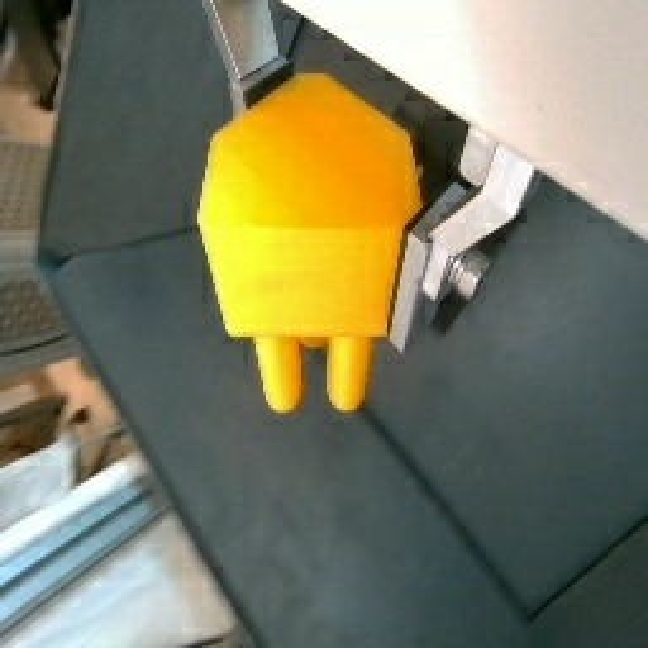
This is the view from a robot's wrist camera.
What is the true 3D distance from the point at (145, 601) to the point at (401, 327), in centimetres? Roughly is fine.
Just about 46 centimetres.
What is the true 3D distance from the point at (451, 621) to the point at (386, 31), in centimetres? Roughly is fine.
Just about 43 centimetres.
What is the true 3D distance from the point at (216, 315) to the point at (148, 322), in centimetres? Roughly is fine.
Just about 9 centimetres.
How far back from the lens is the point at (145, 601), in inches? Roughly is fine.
Somewhere near 18 inches.
